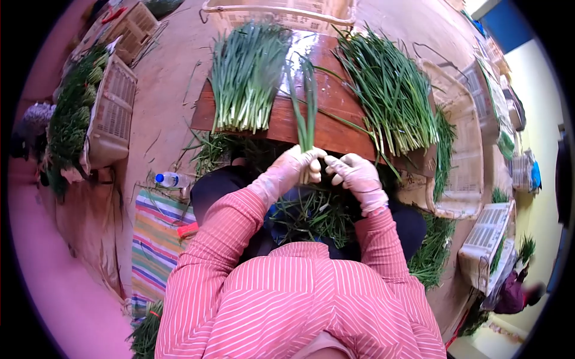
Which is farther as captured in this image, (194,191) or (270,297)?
(194,191)

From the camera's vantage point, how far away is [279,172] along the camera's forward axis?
338 millimetres

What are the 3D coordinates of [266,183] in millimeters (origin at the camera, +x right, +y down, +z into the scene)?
(-42, 3, 330)

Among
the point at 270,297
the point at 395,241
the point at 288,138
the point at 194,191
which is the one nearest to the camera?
the point at 270,297

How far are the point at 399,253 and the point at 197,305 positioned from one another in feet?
1.135

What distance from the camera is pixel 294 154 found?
36.2 cm

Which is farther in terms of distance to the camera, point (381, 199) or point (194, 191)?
point (194, 191)

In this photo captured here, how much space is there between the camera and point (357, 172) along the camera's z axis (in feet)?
1.070

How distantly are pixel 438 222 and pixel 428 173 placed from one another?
27.81 inches

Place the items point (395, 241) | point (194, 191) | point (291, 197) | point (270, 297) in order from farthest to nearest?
point (291, 197), point (194, 191), point (395, 241), point (270, 297)

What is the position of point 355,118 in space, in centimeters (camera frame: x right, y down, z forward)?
(18.0, -17.6, 46.2)

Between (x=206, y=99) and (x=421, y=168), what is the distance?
0.684 metres

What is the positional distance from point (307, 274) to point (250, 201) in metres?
0.156

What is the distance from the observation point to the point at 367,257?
0.326 meters

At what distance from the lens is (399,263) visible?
28.1 cm

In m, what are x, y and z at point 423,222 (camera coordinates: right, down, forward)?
(0.357, 0.108, 0.386)

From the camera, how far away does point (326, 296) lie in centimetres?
19.4

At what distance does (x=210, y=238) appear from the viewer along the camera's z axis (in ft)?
0.913

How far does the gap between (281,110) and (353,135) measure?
20.5 centimetres

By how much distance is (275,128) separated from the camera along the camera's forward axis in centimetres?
46.6

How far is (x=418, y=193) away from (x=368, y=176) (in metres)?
0.427

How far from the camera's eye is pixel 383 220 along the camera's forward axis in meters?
0.304
